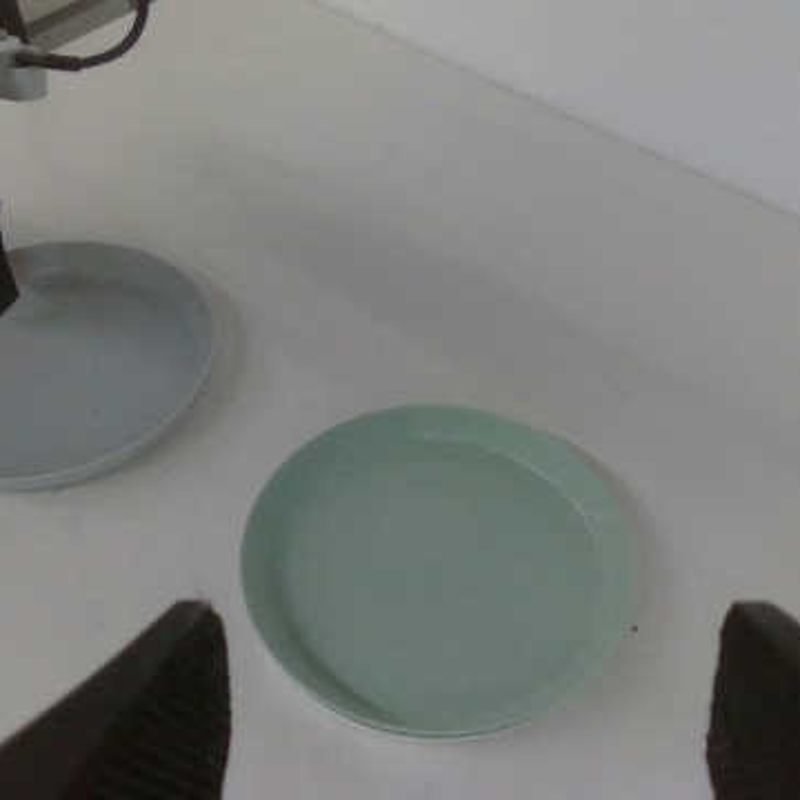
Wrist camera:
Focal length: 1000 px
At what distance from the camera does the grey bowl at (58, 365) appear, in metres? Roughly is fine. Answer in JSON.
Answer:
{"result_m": 0.58}
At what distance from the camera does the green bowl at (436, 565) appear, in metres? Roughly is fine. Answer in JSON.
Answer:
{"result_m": 0.49}
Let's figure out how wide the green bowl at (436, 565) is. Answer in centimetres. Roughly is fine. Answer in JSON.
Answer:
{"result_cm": 19}
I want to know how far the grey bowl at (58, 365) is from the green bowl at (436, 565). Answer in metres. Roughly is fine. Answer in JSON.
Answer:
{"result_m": 0.25}
